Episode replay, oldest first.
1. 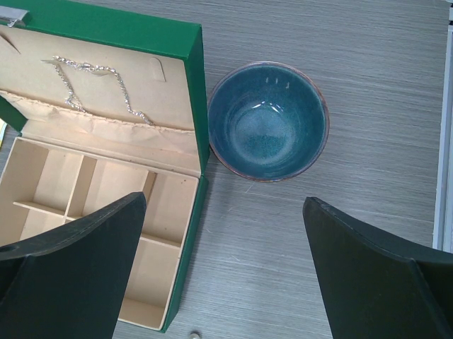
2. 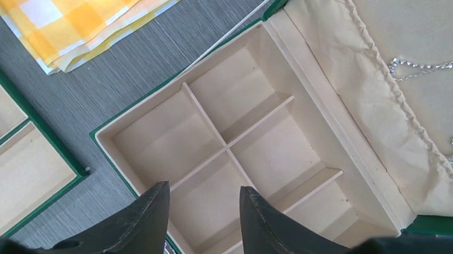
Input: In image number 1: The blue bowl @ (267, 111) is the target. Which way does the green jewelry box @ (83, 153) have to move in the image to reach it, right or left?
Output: right
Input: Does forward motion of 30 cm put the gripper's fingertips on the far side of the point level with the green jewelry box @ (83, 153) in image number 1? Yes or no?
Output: Yes
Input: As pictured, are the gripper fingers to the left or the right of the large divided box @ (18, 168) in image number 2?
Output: right
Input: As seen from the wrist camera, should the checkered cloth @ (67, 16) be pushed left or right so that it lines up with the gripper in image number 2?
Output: right
